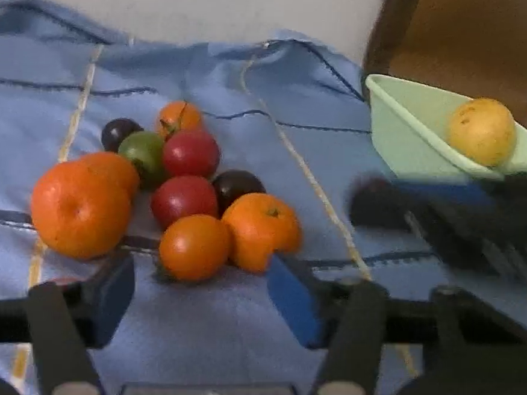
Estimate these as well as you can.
Question: Does the width of the small orange fruit near (81, 211) exceed 1 inch?
Answer: yes

Question: Give me the depth of the small orange fruit near (81, 211).
Answer: 6.6 inches

Question: Say the depth of the big yellow fruit near (483, 124).
Answer: 13.1 inches

